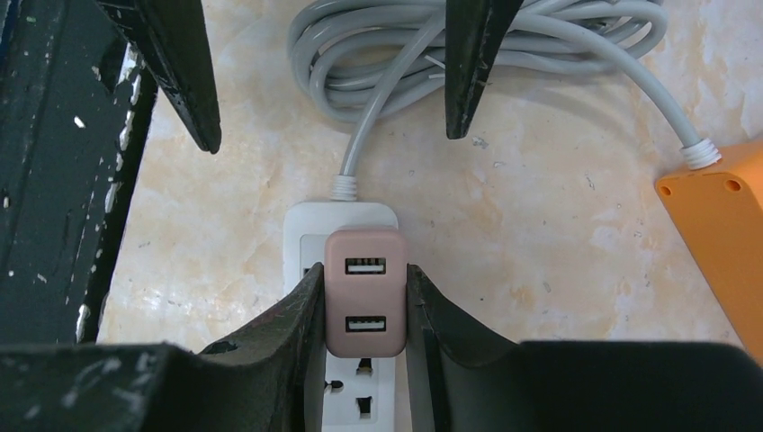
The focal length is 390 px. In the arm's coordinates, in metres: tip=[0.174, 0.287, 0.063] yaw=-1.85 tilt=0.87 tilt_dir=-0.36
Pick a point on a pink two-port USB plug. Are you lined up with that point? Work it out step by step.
Pink two-port USB plug: pixel (365, 292)
Spot straight below the gripper: (371, 272)
Error right in the picture ≈ -0.004 m
Error up in the picture ≈ -0.002 m
Picture right, in the arm's axes = (cos(yaw), sin(yaw)) = (cos(-1.85), sin(-1.85)) = (-0.276, -0.961)
Picture up, in the arm's axes = (-sin(yaw), cos(yaw)) = (0.961, -0.276)
Move = error right × picture right + error up × picture up = -0.004 × (-0.276, -0.961) + (-0.002) × (0.961, -0.276) = (-0.001, 0.004) m
Target = tip + move = (0.174, 0.287) + (-0.001, 0.004) = (0.173, 0.291) m
Length of the move = √((-0.001)² + 0.004²) = 0.004 m
Lined up (within 0.02 m)? 0.004 < 0.02, so yes
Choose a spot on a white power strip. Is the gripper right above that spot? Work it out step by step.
White power strip: pixel (342, 216)
Spot straight below the gripper: (371, 272)
Error right in the picture ≈ -0.011 m
Error up in the picture ≈ 0.021 m
Picture right, in the arm's axes = (cos(yaw), sin(yaw)) = (cos(-1.85), sin(-1.85)) = (-0.276, -0.961)
Picture up, in the arm's axes = (-sin(yaw), cos(yaw)) = (0.961, -0.276)
Move = error right × picture right + error up × picture up = -0.011 × (-0.276, -0.961) + 0.021 × (0.961, -0.276) = (0.023, 0.005) m
Target = tip + move = (0.174, 0.287) + (0.023, 0.005) = (0.197, 0.292) m
Length of the move = √(0.023² + 0.005²) = 0.024 m
Lined up (within 0.02 m)? 0.024 ≥ 0.02, so no
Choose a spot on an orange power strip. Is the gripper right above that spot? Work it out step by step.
Orange power strip: pixel (719, 224)
Spot straight below the gripper: (371, 272)
Error right in the picture ≈ 0.172 m
Error up in the picture ≈ 0.018 m
Picture right, in the arm's axes = (cos(yaw), sin(yaw)) = (cos(-1.85), sin(-1.85)) = (-0.276, -0.961)
Picture up, in the arm's axes = (-sin(yaw), cos(yaw)) = (0.961, -0.276)
Move = error right × picture right + error up × picture up = 0.172 × (-0.276, -0.961) + 0.018 × (0.961, -0.276) = (-0.030, -0.170) m
Target = tip + move = (0.174, 0.287) + (-0.030, -0.170) = (0.144, 0.117) m
Length of the move = √((-0.030)² + (-0.170)²) = 0.173 m
Lined up (within 0.02 m)? 0.173 ≥ 0.02, so no
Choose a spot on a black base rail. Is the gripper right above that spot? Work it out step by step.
Black base rail: pixel (54, 180)
Spot straight below the gripper: (371, 272)
Error right in the picture ≈ -0.151 m
Error up in the picture ≈ 0.039 m
Picture right, in the arm's axes = (cos(yaw), sin(yaw)) = (cos(-1.85), sin(-1.85)) = (-0.276, -0.961)
Picture up, in the arm's axes = (-sin(yaw), cos(yaw)) = (0.961, -0.276)
Move = error right × picture right + error up × picture up = -0.151 × (-0.276, -0.961) + 0.039 × (0.961, -0.276) = (0.079, 0.134) m
Target = tip + move = (0.174, 0.287) + (0.079, 0.134) = (0.253, 0.421) m
Length of the move = √(0.079² + 0.134²) = 0.156 m
Lined up (within 0.02 m)? 0.156 ≥ 0.02, so no
